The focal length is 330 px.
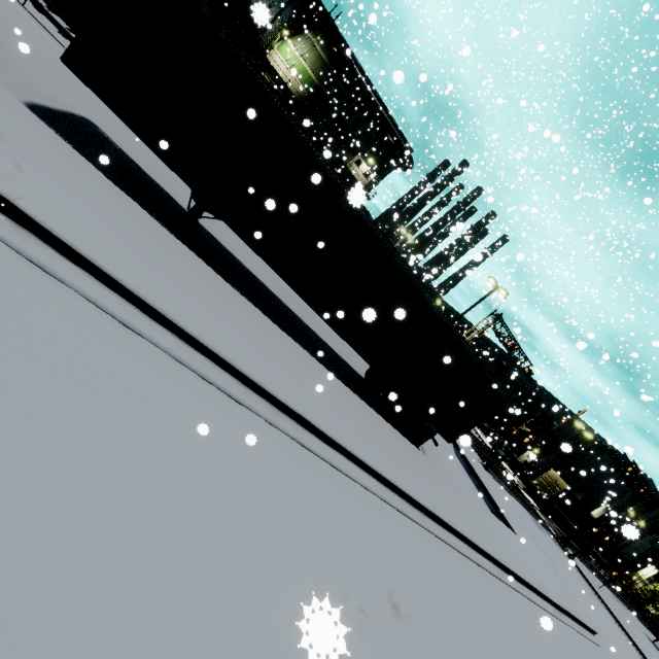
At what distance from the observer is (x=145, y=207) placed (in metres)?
8.02

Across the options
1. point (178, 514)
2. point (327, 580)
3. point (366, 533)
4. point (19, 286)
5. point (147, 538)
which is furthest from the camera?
point (366, 533)

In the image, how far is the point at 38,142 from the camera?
5.16 m

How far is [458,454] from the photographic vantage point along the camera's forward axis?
66.7 ft

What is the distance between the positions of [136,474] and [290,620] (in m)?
2.16

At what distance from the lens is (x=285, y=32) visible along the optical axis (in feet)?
95.6

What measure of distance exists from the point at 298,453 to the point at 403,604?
108 inches

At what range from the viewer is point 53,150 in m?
5.34

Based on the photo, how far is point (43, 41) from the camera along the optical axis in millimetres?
9500

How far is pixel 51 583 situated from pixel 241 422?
9.27 ft

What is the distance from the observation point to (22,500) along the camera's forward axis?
2.32 m

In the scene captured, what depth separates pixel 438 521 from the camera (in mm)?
8430

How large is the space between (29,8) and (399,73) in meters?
12.9

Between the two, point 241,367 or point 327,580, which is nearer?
point 327,580

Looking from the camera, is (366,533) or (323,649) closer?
(323,649)

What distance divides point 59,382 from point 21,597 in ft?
5.62

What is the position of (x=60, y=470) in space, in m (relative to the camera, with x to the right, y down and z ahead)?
(-2.15, 1.12, 2.63)

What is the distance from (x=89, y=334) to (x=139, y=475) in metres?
1.75

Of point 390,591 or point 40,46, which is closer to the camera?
point 390,591

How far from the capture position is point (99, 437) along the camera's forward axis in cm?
306

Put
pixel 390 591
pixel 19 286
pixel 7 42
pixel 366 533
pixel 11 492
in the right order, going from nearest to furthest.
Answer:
pixel 11 492 → pixel 19 286 → pixel 390 591 → pixel 366 533 → pixel 7 42

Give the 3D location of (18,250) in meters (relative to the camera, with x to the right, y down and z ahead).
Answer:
(-3.51, -0.89, 3.71)

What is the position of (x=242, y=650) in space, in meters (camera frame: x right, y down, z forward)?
(-0.74, 2.73, 2.80)
